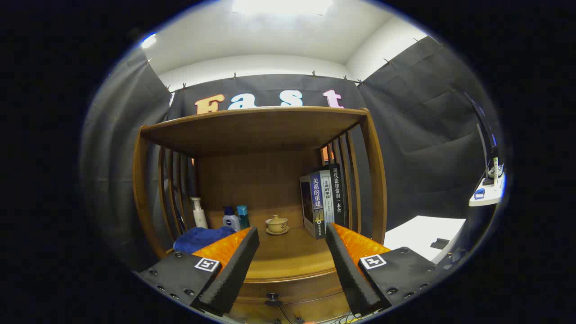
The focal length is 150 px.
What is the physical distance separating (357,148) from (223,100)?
113.9 cm

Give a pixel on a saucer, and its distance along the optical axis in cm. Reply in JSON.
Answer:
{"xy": [277, 232], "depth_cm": 46.9}

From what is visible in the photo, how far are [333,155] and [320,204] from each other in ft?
0.636

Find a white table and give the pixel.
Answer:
(425, 234)

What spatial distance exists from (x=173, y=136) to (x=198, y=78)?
1.392 metres

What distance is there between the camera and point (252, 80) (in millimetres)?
1040

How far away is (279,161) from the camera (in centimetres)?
58.4

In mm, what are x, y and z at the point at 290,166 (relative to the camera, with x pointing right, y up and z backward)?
(-8, -14, -587)

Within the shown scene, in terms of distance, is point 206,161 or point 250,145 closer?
point 250,145

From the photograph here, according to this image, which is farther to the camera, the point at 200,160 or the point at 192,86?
the point at 192,86

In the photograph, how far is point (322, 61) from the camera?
1.421m

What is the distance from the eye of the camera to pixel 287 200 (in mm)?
564

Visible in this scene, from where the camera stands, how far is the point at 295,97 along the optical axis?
1.067 metres

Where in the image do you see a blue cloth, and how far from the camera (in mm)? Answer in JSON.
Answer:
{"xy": [200, 237], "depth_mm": 292}

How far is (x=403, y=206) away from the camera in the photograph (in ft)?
2.922

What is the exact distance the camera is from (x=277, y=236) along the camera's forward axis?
466 mm

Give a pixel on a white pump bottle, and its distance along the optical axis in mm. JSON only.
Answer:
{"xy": [198, 212], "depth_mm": 421}

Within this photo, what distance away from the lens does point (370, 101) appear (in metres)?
1.171

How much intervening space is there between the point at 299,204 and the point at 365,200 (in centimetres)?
66.8

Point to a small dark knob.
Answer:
[272, 298]

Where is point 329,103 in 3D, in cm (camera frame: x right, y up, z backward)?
(32.1, 59.0, -111.5)

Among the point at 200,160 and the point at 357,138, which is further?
the point at 357,138
